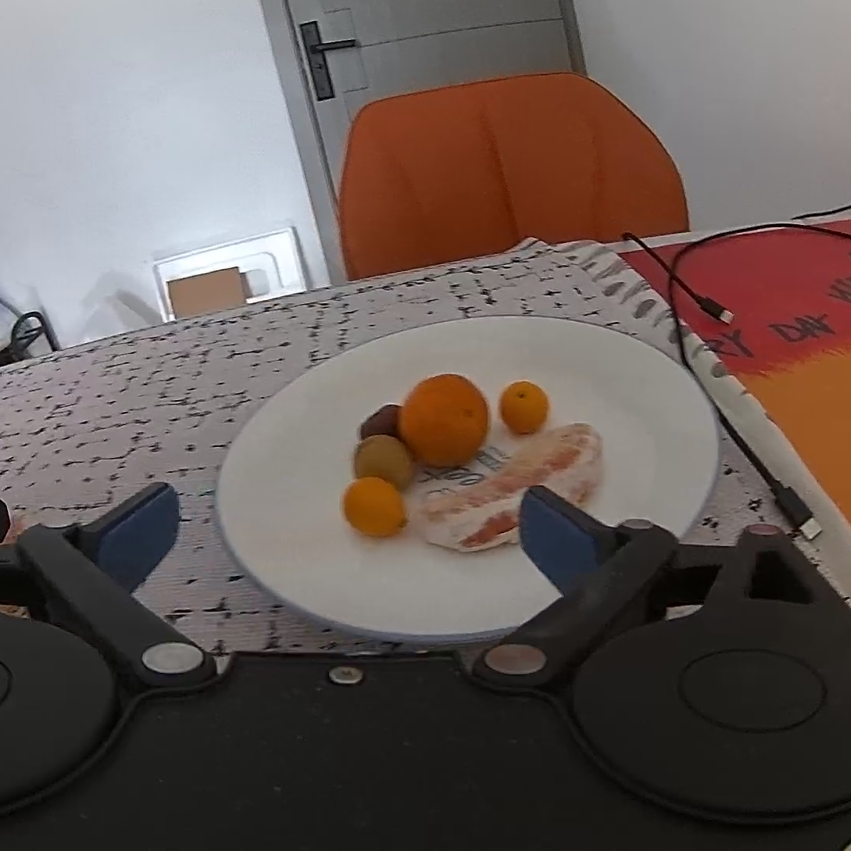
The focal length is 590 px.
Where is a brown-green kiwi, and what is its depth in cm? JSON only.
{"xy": [382, 461], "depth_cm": 24.3}
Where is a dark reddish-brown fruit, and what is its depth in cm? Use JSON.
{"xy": [380, 422], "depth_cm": 27.1}
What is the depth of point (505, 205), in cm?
75.5
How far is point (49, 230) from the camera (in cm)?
173.2
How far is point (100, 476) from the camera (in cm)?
31.8
